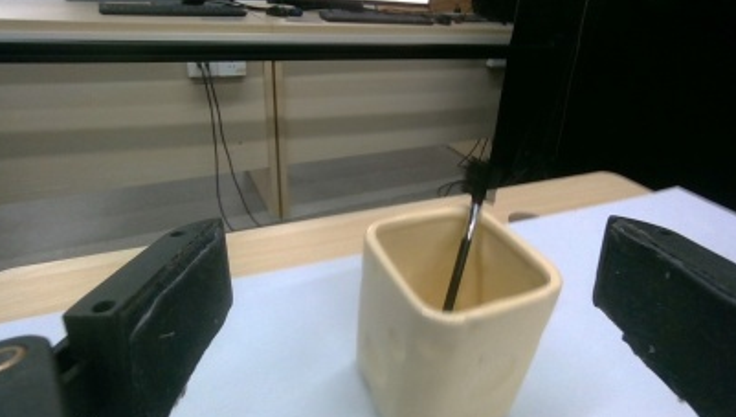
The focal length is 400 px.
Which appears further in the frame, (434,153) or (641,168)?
(434,153)

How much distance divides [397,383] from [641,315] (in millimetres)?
144

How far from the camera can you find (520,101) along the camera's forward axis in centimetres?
132.4

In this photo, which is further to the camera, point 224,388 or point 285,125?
point 285,125

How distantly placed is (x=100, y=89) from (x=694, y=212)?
1361mm

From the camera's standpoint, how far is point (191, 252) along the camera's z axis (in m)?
0.079

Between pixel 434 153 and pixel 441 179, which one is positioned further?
pixel 434 153

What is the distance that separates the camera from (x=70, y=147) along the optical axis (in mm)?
1150

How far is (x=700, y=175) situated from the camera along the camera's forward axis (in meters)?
0.989

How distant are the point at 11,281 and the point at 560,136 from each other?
4.923ft

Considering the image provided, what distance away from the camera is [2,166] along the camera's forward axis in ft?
3.607

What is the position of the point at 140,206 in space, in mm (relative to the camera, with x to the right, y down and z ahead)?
(-905, -7, 1584)

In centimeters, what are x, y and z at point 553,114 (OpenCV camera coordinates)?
(64.8, -32.7, 137.9)

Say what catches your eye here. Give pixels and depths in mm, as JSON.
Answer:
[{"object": "cup", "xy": [457, 326], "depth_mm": 164}]

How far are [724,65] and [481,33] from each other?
2.779 feet

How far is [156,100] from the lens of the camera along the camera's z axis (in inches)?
46.91

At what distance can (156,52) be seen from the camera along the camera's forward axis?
83.8 centimetres

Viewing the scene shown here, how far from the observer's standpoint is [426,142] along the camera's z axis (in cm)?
176.3
